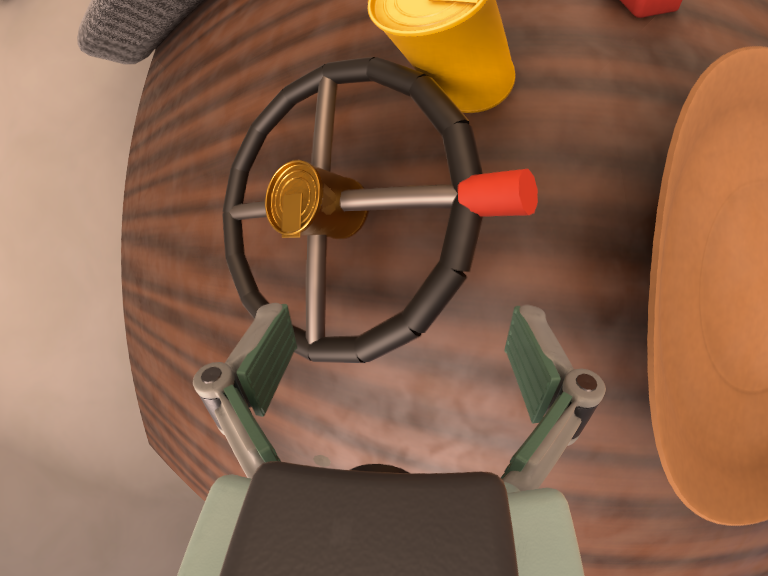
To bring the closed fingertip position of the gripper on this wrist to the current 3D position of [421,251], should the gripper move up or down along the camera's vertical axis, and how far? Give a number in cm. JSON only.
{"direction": "up", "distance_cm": 4.1}

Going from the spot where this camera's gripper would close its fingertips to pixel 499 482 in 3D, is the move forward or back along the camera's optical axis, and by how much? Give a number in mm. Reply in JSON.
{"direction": "back", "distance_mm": 105}

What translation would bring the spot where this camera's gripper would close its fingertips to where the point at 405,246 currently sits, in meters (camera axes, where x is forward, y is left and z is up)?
(0.077, -0.008, 0.045)

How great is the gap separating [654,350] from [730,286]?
107mm

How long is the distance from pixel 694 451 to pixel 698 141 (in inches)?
6.62

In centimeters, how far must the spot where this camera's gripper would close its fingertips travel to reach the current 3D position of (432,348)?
8.2

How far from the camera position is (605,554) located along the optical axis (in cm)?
14.7

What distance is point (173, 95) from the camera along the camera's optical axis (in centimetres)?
37.7

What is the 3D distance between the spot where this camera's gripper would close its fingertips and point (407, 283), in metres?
0.081

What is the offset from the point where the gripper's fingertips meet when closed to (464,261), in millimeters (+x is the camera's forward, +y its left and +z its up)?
(4, -30, 29)

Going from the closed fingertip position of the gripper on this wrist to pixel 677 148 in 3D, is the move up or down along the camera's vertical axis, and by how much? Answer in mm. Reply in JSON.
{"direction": "up", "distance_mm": 72}

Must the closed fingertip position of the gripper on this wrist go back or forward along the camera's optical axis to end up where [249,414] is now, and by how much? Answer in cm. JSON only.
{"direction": "back", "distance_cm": 5.5}

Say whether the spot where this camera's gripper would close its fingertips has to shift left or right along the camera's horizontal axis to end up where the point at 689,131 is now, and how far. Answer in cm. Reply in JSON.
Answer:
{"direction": "right", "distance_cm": 12.8}

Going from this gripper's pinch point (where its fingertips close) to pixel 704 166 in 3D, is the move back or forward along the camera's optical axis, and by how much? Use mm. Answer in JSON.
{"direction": "back", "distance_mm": 36}

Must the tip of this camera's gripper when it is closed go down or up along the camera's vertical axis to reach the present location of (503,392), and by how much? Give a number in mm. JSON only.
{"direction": "down", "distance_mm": 51}

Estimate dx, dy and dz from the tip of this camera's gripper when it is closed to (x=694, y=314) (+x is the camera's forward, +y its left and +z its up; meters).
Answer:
(-0.017, -0.172, 0.002)

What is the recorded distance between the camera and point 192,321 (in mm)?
355

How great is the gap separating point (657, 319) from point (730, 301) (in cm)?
10.5

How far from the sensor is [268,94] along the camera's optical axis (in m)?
0.266

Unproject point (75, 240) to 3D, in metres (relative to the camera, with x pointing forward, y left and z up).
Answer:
(0.574, 0.867, 0.134)
